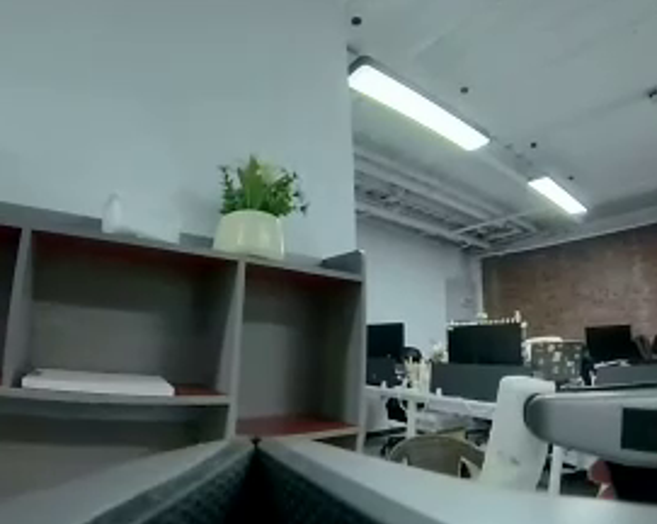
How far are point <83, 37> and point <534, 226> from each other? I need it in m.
5.235m
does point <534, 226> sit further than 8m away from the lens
no
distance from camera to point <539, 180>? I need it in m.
3.040m
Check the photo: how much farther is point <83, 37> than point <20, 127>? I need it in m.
0.085m
